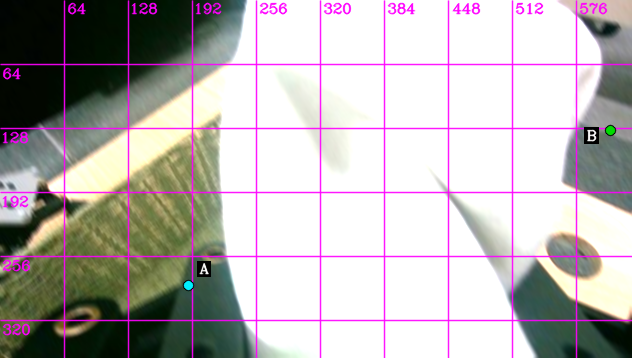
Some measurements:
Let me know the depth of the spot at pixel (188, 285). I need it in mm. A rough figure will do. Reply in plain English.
The camera is separated from the spot at pixel (188, 285) by 71 mm.
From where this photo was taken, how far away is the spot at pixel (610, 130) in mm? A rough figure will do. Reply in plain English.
From the look of it, the spot at pixel (610, 130) is 1202 mm from the camera.
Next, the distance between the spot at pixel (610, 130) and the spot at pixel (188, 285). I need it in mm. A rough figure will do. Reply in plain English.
The straight-line distance between the spot at pixel (610, 130) and the spot at pixel (188, 285) is 1611 mm.
